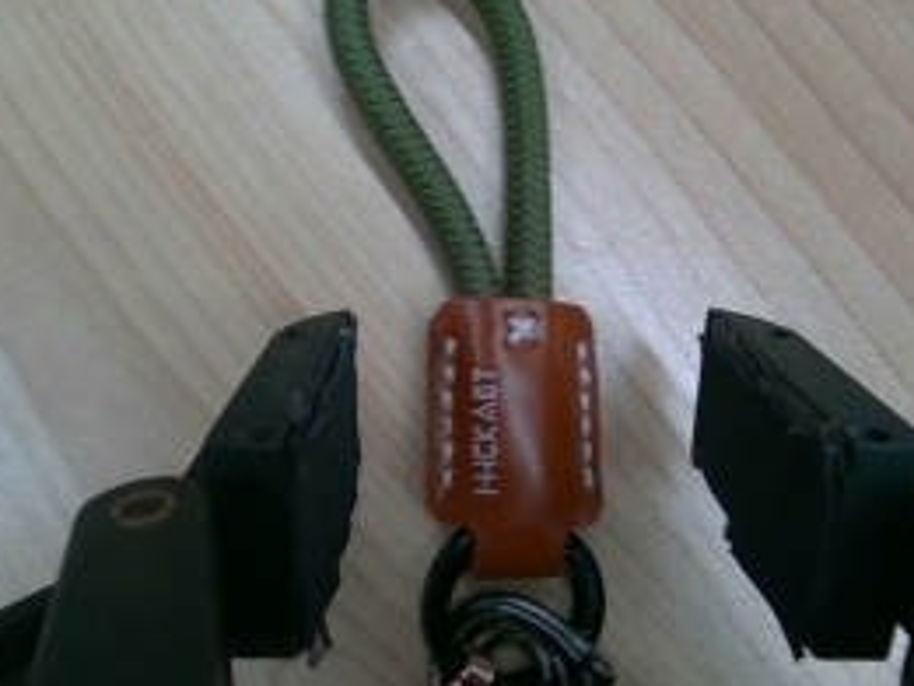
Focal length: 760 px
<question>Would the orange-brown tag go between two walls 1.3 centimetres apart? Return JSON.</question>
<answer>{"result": false}</answer>
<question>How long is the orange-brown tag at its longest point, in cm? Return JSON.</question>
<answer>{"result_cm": 3.9}</answer>
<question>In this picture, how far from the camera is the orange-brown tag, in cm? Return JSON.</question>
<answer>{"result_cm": 10.8}</answer>
